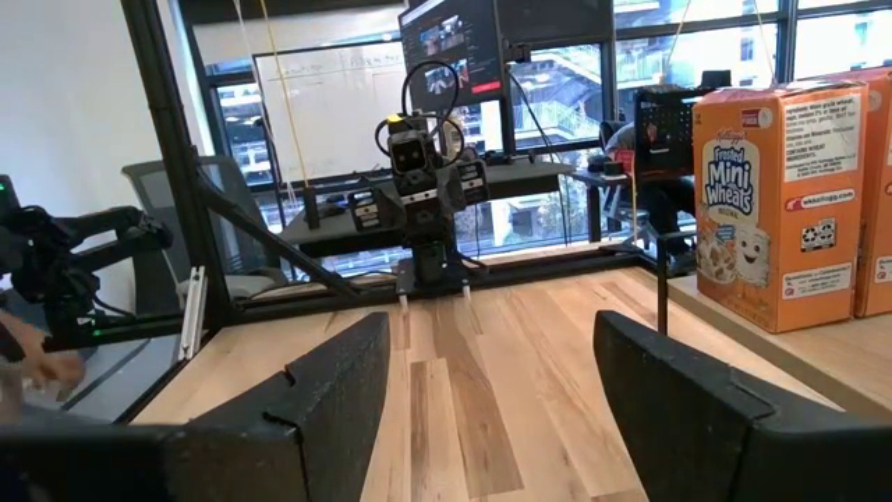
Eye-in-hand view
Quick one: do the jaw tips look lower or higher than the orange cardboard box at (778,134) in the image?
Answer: lower
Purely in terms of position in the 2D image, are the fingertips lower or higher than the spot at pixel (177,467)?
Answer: higher
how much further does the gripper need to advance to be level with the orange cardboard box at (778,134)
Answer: ~0.118 m
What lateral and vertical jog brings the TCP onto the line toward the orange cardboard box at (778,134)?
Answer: right by 0.139 m, then up by 0.034 m
